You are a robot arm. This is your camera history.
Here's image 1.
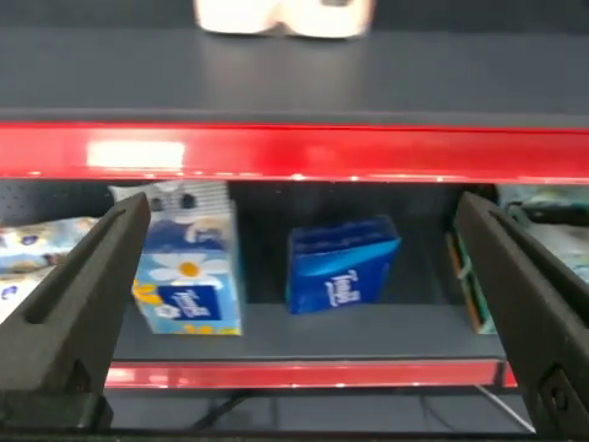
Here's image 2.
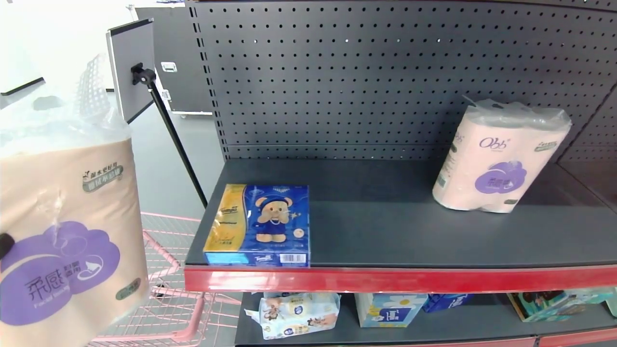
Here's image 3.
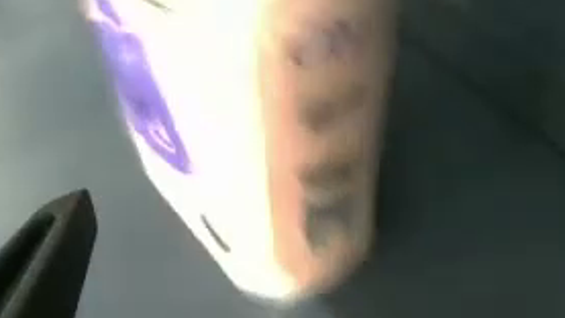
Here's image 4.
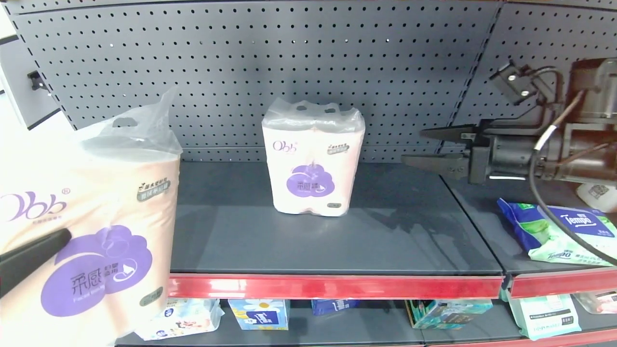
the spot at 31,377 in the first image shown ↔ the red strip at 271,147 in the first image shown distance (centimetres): 23.1
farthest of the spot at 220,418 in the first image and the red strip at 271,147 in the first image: spot at 220,418 in the first image
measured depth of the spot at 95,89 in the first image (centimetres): 29.7
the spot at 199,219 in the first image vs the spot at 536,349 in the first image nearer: spot at 536,349 in the first image
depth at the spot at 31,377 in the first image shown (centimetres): 6.5
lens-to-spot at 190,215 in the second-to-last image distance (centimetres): 32.6
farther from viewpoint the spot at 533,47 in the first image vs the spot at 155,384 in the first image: spot at 155,384 in the first image
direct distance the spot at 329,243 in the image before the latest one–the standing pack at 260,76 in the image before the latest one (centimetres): 10.5
